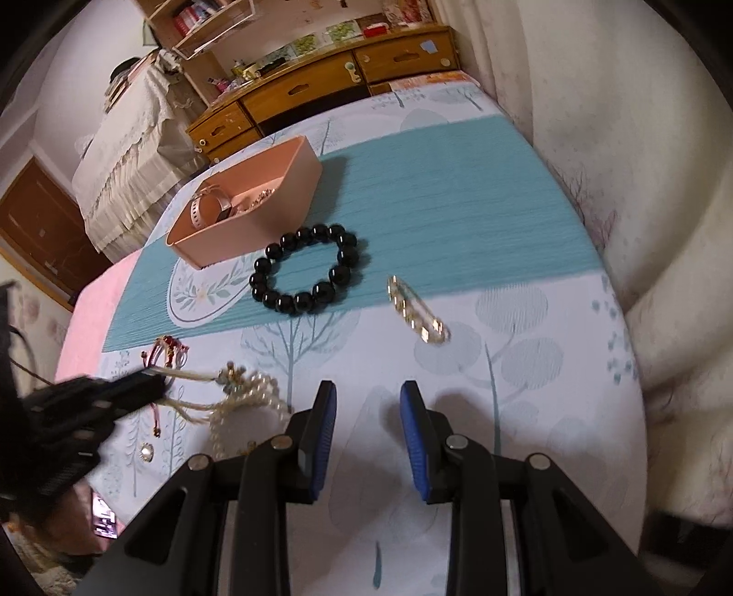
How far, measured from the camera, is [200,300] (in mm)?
254

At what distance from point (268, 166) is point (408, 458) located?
339mm

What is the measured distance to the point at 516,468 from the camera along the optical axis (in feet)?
0.213

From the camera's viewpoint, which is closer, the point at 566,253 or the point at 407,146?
the point at 566,253

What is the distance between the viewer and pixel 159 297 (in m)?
0.301

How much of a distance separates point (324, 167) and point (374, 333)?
22.3 cm

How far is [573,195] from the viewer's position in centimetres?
30.6

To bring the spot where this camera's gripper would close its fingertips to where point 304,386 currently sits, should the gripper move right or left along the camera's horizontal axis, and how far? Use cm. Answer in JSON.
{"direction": "left", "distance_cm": 4.1}

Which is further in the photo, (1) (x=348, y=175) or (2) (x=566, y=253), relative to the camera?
(1) (x=348, y=175)

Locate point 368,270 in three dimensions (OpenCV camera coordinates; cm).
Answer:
(0.1, -3.1, 19.4)

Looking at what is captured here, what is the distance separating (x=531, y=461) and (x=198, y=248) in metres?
0.316

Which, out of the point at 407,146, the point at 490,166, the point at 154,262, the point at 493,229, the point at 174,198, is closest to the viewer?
the point at 493,229

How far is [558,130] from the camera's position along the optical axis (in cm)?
24.4

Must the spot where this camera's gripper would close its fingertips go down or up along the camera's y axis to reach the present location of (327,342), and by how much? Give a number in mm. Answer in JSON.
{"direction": "up", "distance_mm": 19}

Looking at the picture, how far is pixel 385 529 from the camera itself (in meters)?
0.115

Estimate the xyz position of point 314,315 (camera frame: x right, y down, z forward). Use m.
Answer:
(-0.037, 0.000, 0.192)

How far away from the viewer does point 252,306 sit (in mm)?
219

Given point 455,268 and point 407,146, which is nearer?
point 455,268

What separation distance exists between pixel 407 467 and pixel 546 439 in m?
0.073

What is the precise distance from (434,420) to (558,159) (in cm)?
40.4

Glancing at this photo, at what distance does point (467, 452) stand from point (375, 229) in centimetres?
17.7

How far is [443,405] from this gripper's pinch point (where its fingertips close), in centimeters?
4.0

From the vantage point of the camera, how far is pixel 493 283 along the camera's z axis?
0.516ft

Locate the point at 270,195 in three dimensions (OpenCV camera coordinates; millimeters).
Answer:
(-80, -99, 206)

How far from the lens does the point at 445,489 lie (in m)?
0.063

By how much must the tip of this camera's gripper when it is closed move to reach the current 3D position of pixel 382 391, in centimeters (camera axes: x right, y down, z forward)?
(0.7, 0.6, 2.2)

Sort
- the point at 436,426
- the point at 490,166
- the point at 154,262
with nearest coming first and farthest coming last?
the point at 436,426 → the point at 490,166 → the point at 154,262
